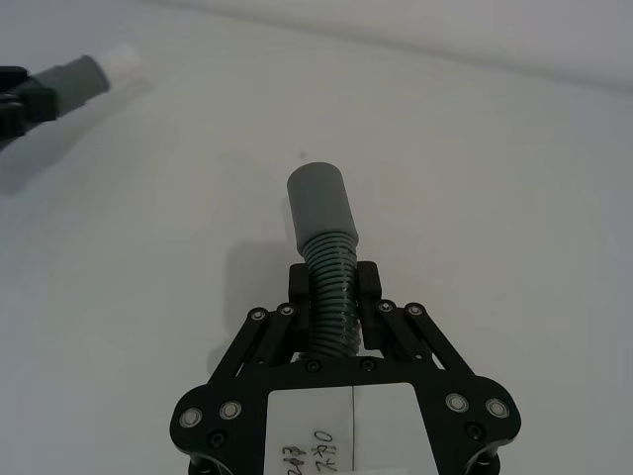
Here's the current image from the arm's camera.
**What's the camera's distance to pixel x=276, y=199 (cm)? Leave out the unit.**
26.3

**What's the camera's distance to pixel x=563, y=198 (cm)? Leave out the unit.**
28.1

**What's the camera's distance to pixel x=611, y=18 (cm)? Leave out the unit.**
35.2

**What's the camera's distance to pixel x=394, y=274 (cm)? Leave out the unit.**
25.6

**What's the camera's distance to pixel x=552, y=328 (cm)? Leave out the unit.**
23.8

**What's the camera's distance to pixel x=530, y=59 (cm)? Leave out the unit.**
37.1

